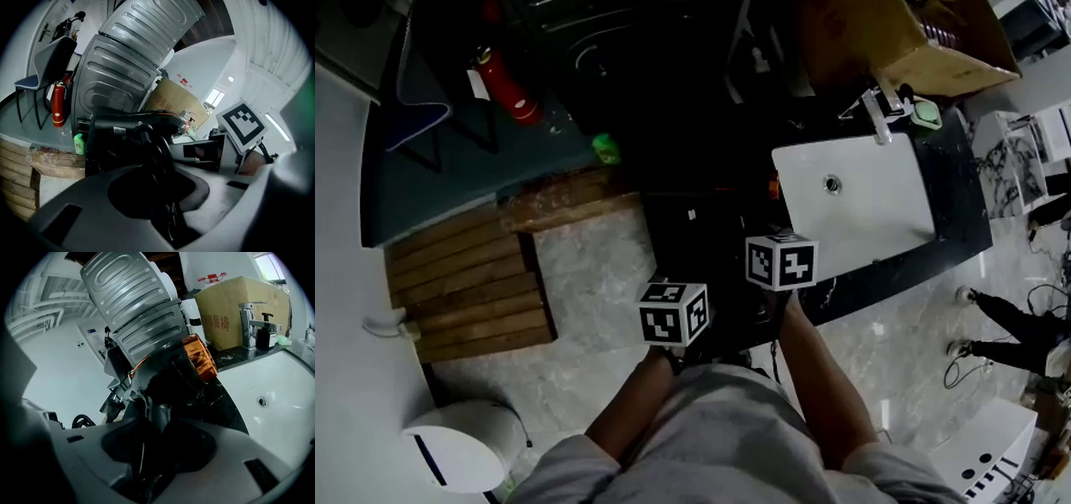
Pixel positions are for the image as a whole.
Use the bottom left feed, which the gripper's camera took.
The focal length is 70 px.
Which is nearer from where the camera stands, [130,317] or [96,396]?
[130,317]

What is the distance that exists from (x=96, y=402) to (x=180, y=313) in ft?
6.63

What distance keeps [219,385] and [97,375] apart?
2.10 m

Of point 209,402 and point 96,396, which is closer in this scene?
point 209,402

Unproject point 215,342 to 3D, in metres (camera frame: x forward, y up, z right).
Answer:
(0.476, 0.288, 0.448)

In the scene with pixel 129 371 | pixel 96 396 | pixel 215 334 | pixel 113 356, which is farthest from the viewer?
pixel 96 396

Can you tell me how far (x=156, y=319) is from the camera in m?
0.39

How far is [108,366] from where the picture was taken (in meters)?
0.72

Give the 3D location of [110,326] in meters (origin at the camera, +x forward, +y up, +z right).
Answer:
(0.414, 0.384, -0.361)

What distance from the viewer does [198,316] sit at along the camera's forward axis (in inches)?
29.82

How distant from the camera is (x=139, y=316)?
0.38 m

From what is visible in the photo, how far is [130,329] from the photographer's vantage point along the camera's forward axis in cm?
43.2

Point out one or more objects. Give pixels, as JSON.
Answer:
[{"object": "hair dryer", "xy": [191, 362]}, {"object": "black pump bottle", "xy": [266, 330]}]

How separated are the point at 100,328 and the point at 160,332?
252.0 cm

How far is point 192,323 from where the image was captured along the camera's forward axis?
859 millimetres

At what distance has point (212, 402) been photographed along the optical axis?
127mm

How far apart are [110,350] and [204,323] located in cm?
98.4

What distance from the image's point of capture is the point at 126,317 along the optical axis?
1.240 feet
